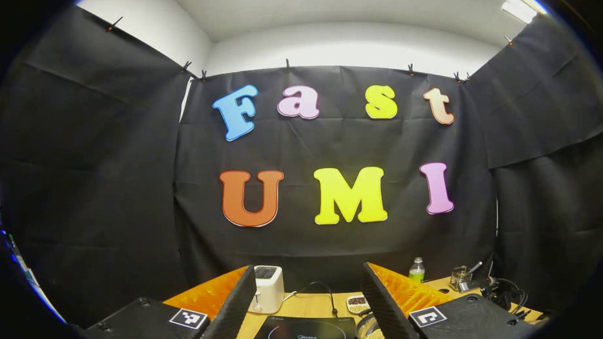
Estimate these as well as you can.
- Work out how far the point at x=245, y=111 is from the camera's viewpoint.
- 103.2 centimetres
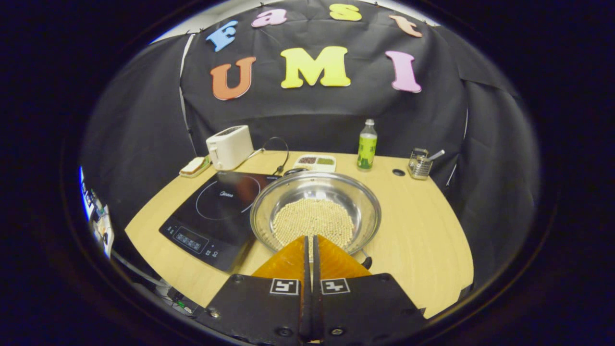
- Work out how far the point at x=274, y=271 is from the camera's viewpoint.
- 8.3 centimetres
